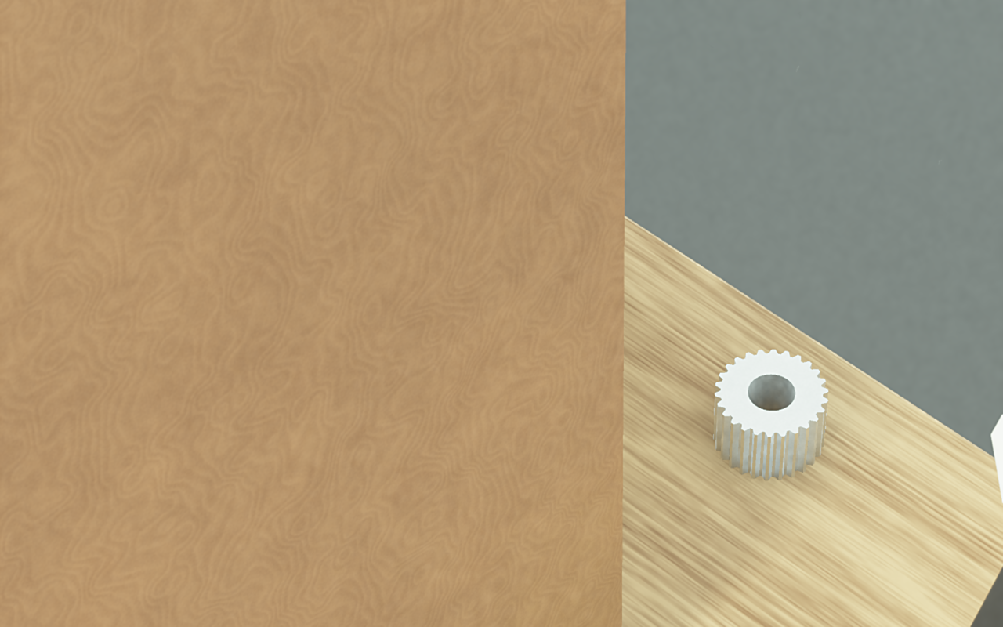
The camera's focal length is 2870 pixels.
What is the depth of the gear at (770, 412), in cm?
86.8
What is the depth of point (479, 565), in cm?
68.8
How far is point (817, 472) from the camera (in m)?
0.861
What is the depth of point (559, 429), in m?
0.684
